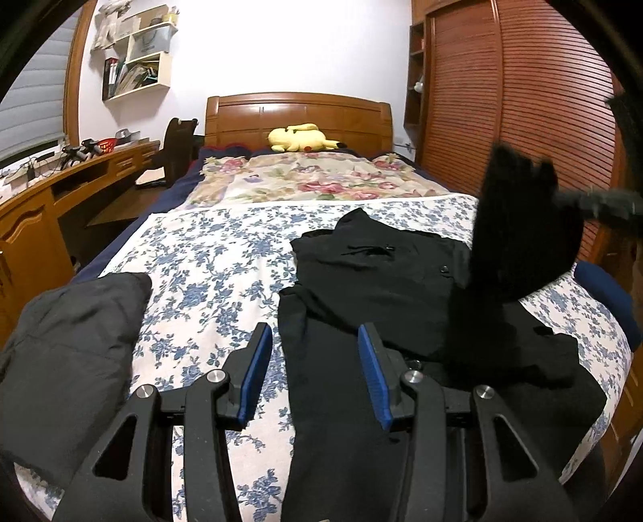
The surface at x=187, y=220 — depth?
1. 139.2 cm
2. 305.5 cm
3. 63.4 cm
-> 3
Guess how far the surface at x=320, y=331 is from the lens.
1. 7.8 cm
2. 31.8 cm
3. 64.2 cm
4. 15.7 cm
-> 2
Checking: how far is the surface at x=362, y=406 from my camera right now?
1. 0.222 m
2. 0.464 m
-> 1
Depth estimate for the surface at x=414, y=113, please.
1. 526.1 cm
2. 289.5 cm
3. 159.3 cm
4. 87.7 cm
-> 3
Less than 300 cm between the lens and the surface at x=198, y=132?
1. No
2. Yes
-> 2
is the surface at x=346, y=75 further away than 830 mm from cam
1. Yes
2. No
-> 1
